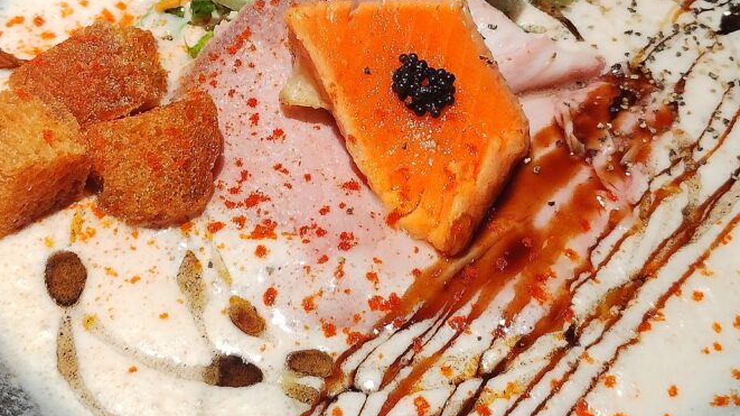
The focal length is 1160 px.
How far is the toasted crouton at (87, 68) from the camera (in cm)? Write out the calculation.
Opposite edges: (10, 84), (154, 38)
Real size: about 3.1 cm
Apparent size = sqrt((154 - 10)^2 + (84 - 38)^2) = 151 px
Depth = focal length * real size / apparent size = 1160 * 3.1 / 151 = 23.8 cm
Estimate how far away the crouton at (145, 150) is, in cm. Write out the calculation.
Opposite edges: (84, 136), (222, 137)
Real size: about 2.7 cm
Apparent size = sqrt((222 - 84)^2 + (137 - 136)^2) = 138 px
Depth = focal length * real size / apparent size = 1160 * 2.7 / 138 = 22.7 cm
